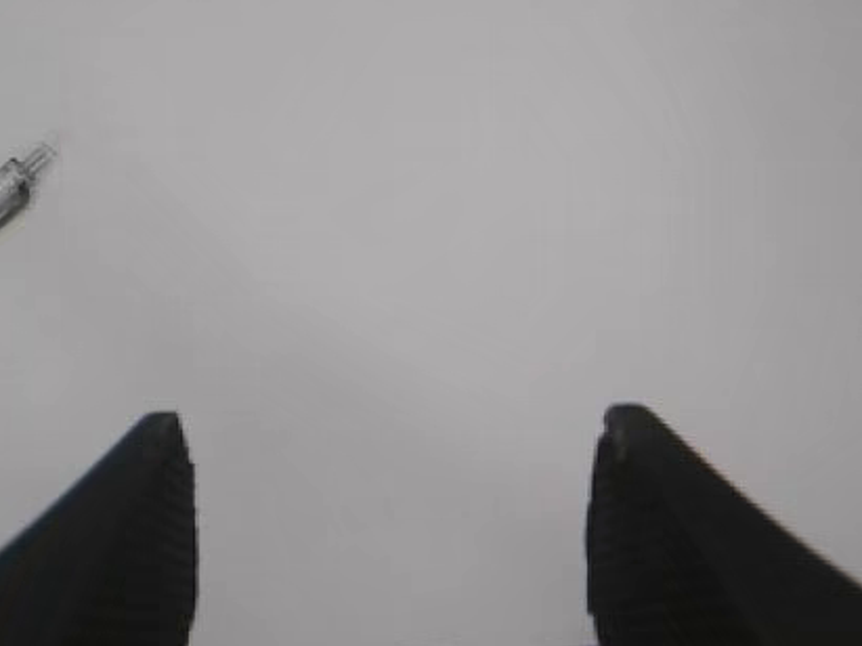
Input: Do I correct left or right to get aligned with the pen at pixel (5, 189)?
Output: left
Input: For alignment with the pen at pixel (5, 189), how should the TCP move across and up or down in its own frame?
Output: 13.3 cm to the left / 7.0 cm down
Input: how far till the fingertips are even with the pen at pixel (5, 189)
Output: ~24.7 cm
